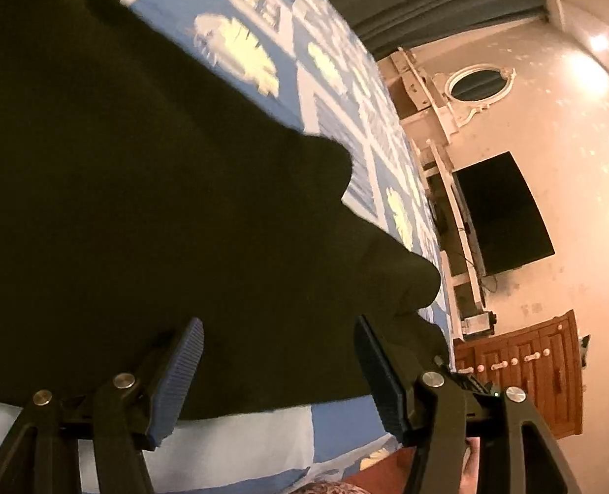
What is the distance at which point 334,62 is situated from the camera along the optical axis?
1.964ft

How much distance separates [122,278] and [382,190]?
475 mm

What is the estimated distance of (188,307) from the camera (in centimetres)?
13.5

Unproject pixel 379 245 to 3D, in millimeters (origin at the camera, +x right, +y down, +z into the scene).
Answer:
(89, -2, 348)

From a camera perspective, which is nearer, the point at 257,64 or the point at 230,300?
the point at 230,300

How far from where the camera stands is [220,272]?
0.16 m

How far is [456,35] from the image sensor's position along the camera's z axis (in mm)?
2531

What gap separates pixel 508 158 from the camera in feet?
6.01

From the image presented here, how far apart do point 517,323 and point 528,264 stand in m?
0.41

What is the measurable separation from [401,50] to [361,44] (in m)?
1.81

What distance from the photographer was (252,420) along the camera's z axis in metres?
0.15

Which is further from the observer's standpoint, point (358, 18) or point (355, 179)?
point (358, 18)

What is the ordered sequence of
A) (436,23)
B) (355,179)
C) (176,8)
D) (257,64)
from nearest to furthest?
1. (176,8)
2. (257,64)
3. (355,179)
4. (436,23)

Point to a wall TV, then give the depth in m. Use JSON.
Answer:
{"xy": [502, 214], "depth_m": 1.712}

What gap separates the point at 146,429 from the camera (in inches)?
2.26

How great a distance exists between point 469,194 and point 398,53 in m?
1.81

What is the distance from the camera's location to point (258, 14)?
0.36 meters

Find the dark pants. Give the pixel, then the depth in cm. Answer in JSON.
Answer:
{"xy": [88, 189], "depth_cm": 10.4}

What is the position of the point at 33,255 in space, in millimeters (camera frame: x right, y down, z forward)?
(-104, 4, 82)

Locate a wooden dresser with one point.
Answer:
(522, 381)
